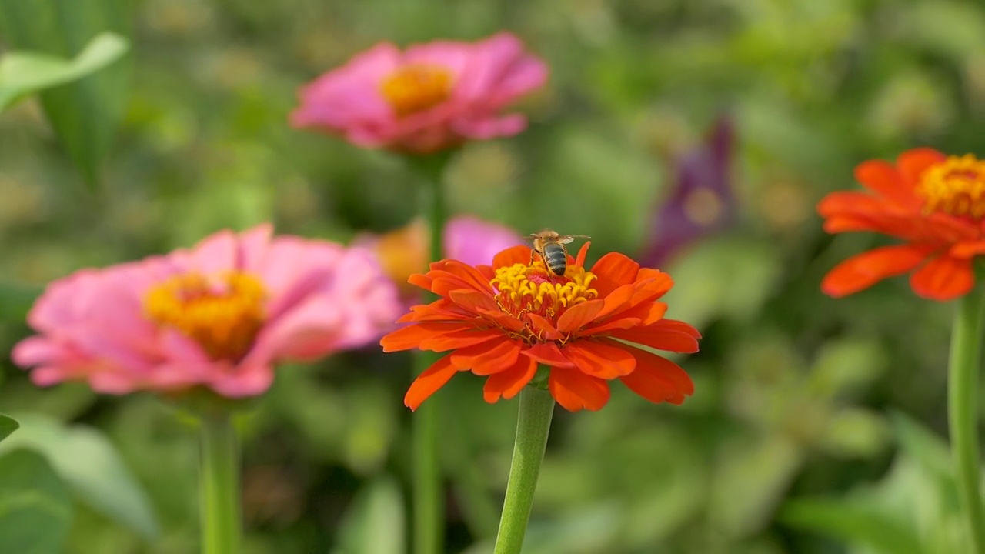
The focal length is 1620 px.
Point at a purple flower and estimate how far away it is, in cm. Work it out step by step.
Pixel: (695, 199)
Edge pixels: (657, 266), (732, 126)
Size in pixels = sqrt((732 - 657)^2 + (266 - 126)^2) = 159 px
True size: about 5.8 cm
Depth = focal length * true size / size in pixels = 1620 * 5.8 / 159 = 59.1 cm
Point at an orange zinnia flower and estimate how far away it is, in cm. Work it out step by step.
Pixel: (549, 328)
Edge pixels: (401, 319), (699, 337)
Size in pixels = sqrt((699 - 401)^2 + (337 - 319)^2) = 299 px
True size: about 5.1 cm
Depth = focal length * true size / size in pixels = 1620 * 5.1 / 299 = 27.6 cm
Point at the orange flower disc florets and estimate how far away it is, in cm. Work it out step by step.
Pixel: (211, 311)
Edge pixels: (144, 297), (263, 321)
Size in pixels = sqrt((263 - 144)^2 + (321 - 297)^2) = 121 px
True size: about 2.6 cm
Depth = focal length * true size / size in pixels = 1620 * 2.6 / 121 = 34.8 cm
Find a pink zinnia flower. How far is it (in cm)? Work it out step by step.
Pixel: (207, 314)
Edge pixels: (15, 349), (393, 287)
Size in pixels = sqrt((393 - 15)^2 + (349 - 287)^2) = 383 px
True size: about 8.2 cm
Depth = focal length * true size / size in pixels = 1620 * 8.2 / 383 = 34.7 cm
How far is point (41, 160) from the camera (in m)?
0.666
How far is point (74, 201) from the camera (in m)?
0.661
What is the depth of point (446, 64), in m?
0.468
